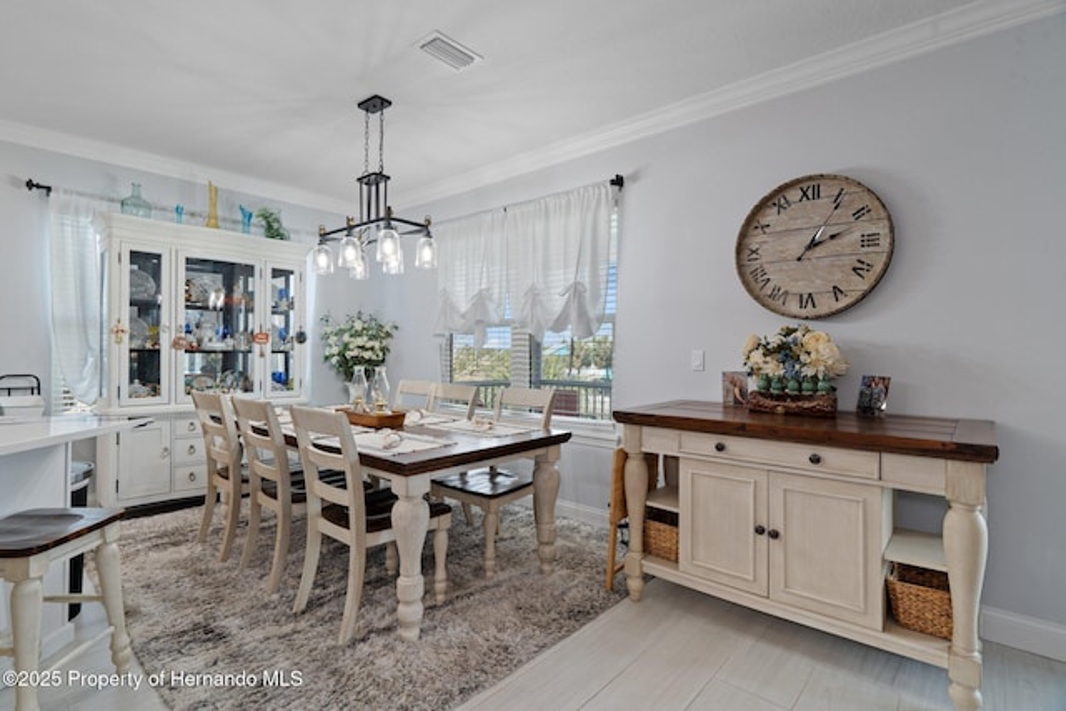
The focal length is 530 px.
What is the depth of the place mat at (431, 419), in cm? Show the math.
Opposite edges: (405, 418), (459, 417)
Real size ~ 33.5 cm
Size in the image = sqrt((459 - 405)**2 + (418 - 417)**2) = 54 px
Depth = focal length * real size / size in the image = 530 * 33.5 / 54 = 328.8 cm
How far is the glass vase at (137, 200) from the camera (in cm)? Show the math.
Opposite edges: (136, 182), (136, 215)
Real size ~ 23.9 cm
Size in the image = 215 - 182 = 33 px
Depth = focal length * real size / size in the image = 530 * 23.9 / 33 = 383.8 cm
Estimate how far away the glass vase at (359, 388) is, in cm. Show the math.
Opposite edges: (357, 365), (357, 411)
Real size ~ 27.5 cm
Size in the image = 411 - 365 = 46 px
Depth = focal length * real size / size in the image = 530 * 27.5 / 46 = 316.8 cm
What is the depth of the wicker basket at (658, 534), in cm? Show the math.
Opposite edges: (660, 509), (660, 559)
Real size ~ 23.4 cm
Size in the image = 559 - 509 = 50 px
Depth = focal length * real size / size in the image = 530 * 23.4 / 50 = 248.0 cm
